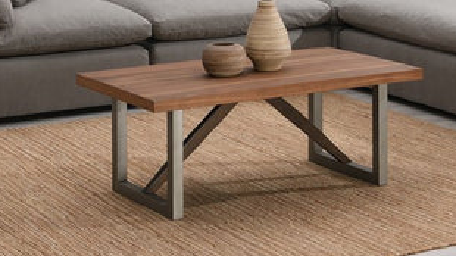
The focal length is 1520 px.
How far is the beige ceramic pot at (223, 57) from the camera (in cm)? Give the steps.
Opposite edges: (201, 61), (250, 61)
Real size ≈ 15.9 cm
Apparent size = 250 − 201 = 49 px
Distance = focal length × real size / apparent size = 1520 × 15.9 / 49 = 493.2 cm
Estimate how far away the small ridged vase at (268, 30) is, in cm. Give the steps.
Opposite edges: (258, 1), (279, 70)
Real size ≈ 23.5 cm
Apparent size = √((279 − 258)² + (70 − 1)²) = 72 px
Distance = focal length × real size / apparent size = 1520 × 23.5 / 72 = 496.1 cm
